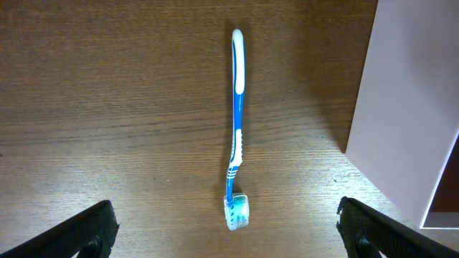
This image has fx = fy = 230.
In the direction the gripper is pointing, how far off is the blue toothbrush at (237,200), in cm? 10.7
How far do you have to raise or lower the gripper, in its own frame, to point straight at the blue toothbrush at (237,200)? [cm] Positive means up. -9.4
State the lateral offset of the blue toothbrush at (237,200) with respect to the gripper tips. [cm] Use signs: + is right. +0.7
